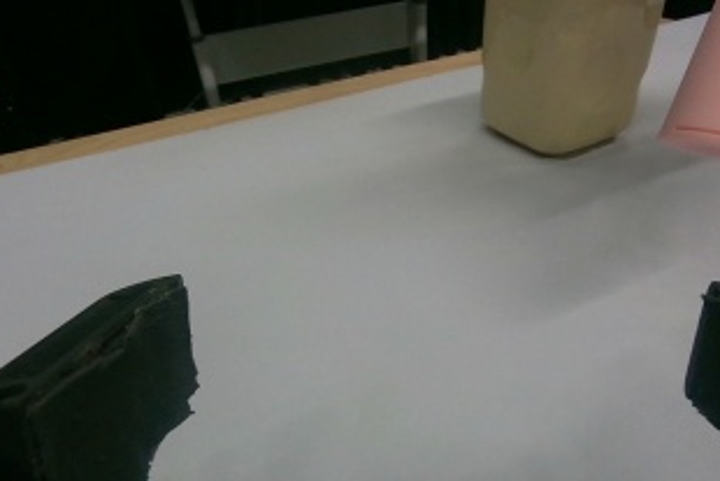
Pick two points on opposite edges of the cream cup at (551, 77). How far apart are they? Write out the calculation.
True size ~ 9.7 cm
Edge pixels: (484, 77), (642, 77)
Size in the image = 642 - 484 = 158 px
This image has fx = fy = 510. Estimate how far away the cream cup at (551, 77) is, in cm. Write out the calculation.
Depth = focal length * true size / size in the image = 510 * 9.7 / 158 = 31.3 cm
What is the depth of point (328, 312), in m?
0.225
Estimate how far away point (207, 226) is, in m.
0.283
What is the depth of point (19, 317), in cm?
23.1
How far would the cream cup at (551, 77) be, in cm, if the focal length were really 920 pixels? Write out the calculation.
Depth = focal length * true size / size in the image = 920 * 9.7 / 158 = 56.5 cm
